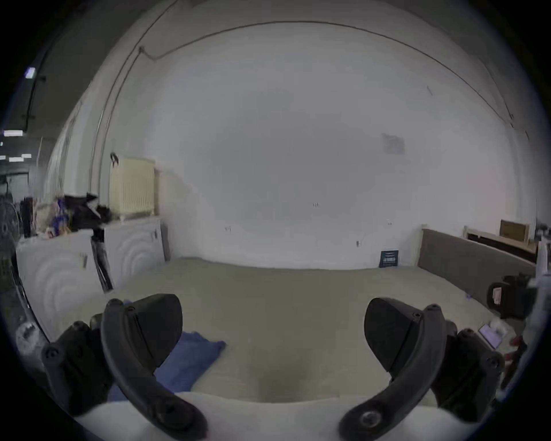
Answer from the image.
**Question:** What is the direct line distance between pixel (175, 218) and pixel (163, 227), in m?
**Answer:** 0.194 meters

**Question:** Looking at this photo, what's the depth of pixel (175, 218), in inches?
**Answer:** 49.8 inches

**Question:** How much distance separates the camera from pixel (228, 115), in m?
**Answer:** 1.107 meters

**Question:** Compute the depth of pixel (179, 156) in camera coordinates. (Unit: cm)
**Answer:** 119.1 centimeters

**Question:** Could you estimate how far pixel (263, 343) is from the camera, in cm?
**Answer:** 45.3 centimeters

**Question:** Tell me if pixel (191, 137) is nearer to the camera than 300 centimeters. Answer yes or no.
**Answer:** Yes

